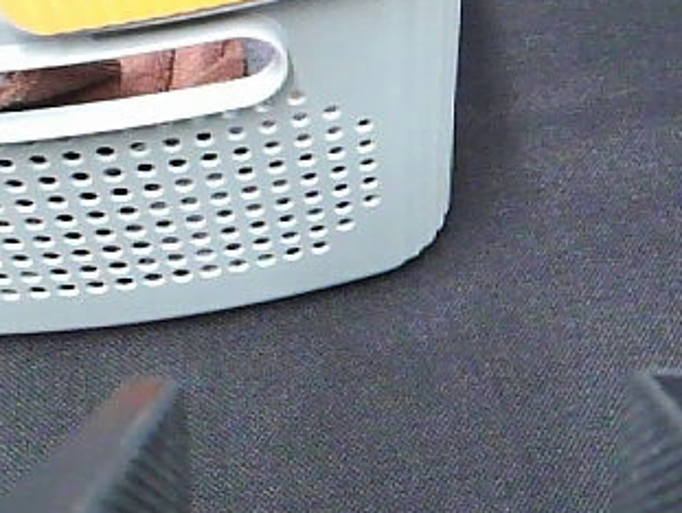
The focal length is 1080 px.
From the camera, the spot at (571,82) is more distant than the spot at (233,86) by 16.6 centimeters.
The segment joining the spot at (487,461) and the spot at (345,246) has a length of 9.3 centimeters.
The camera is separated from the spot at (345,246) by 40.8 centimeters.
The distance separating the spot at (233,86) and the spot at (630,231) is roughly 19.5 centimeters.
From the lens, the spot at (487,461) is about 38.7 centimeters away.
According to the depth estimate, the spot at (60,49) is 29.8 centimeters from the camera.
